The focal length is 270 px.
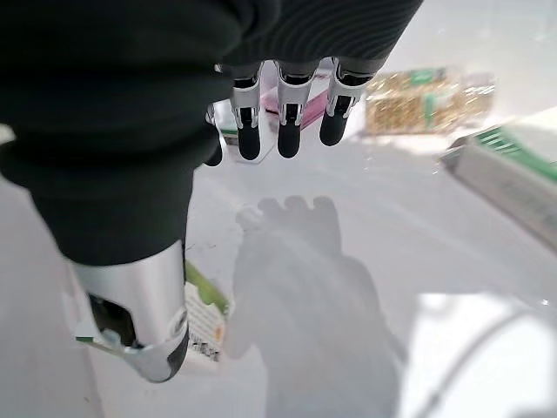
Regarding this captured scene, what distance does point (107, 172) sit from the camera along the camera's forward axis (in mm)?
49

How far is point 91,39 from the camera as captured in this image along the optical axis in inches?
1.54

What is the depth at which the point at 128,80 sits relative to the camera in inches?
1.72

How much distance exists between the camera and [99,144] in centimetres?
4.8

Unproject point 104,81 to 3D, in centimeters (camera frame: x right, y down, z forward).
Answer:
(-2.7, -2.0, 4.2)

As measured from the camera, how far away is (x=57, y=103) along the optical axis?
0.041 metres

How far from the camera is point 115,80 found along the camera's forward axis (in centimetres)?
4.3

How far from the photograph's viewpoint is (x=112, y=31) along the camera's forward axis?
4.0cm

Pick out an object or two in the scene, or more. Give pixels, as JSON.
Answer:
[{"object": "green-labelled pack", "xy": [206, 320]}]

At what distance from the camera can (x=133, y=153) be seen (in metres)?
0.051

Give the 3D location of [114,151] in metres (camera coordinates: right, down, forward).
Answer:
(-0.029, -0.011, 0.049)
